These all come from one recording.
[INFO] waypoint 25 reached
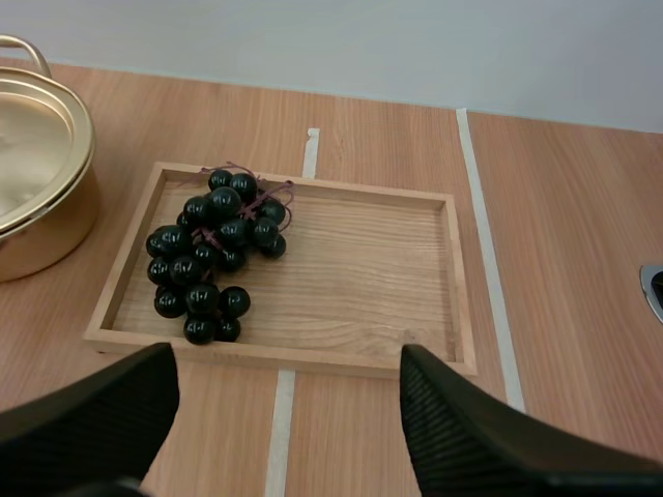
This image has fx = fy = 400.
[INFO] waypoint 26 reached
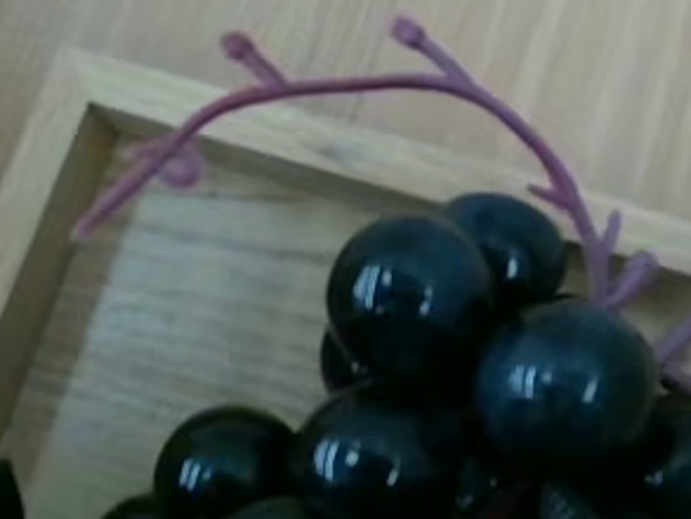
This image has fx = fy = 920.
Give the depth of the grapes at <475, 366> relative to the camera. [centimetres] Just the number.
10
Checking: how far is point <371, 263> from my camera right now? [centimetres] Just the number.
10
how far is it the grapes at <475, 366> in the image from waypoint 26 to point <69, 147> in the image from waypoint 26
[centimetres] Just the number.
7
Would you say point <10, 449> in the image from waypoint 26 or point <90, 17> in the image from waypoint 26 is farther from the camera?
point <90, 17> in the image from waypoint 26
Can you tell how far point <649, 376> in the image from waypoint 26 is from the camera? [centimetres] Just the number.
9
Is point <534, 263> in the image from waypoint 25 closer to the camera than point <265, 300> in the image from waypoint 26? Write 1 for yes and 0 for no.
0
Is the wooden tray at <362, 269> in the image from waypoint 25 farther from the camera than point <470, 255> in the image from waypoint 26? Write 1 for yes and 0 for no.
1
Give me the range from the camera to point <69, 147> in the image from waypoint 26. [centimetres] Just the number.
14
